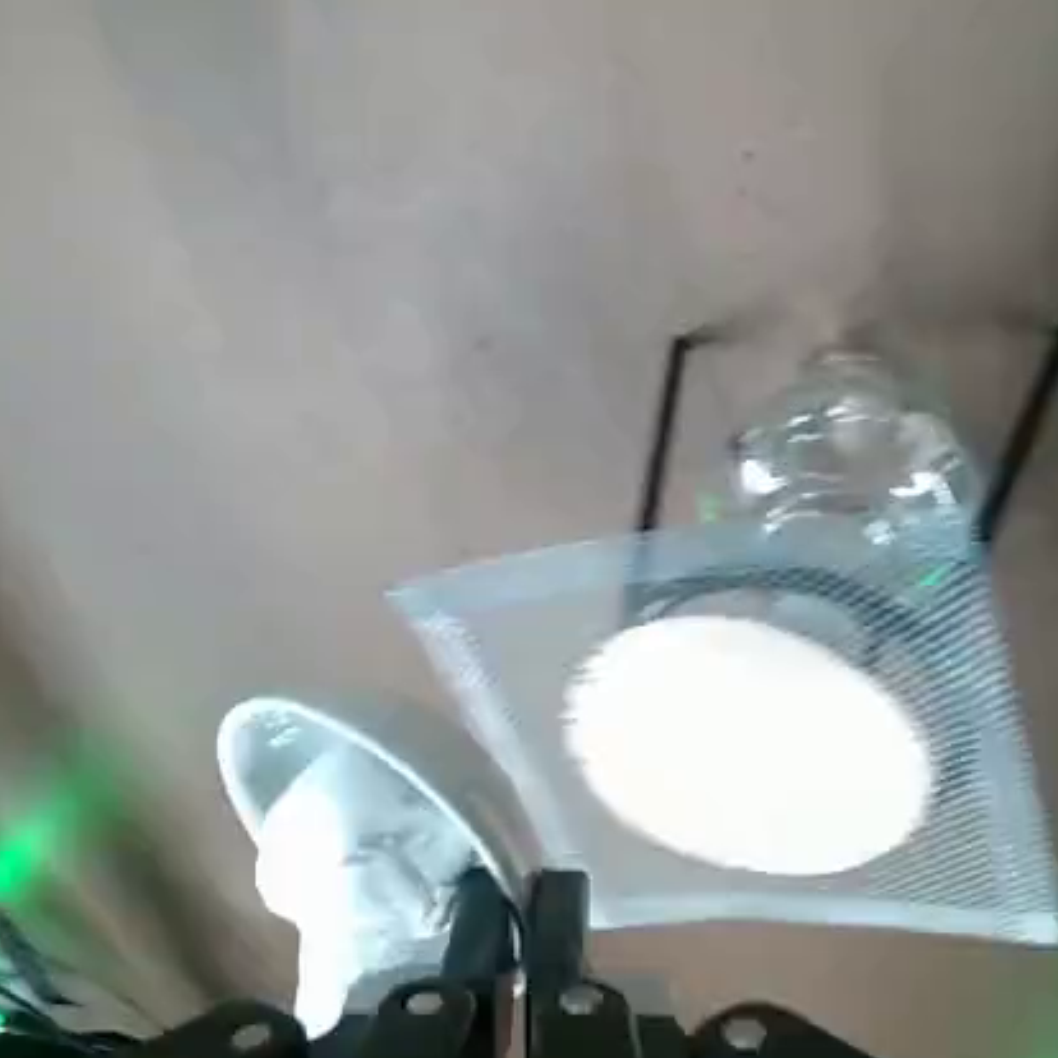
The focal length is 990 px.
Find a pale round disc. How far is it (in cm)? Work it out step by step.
Pixel: (732, 742)
Edges: (568, 686), (927, 806)
Size in pixels = √((927 − 568)² + (806 − 686)²) = 379 px
True size ≈ 8.4 cm
Distance = focal length × true size ÷ size in pixels = 990 × 8.4 ÷ 379 = 21.9 cm
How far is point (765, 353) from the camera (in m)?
0.30
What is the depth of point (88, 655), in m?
0.55
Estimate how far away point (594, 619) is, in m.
0.22
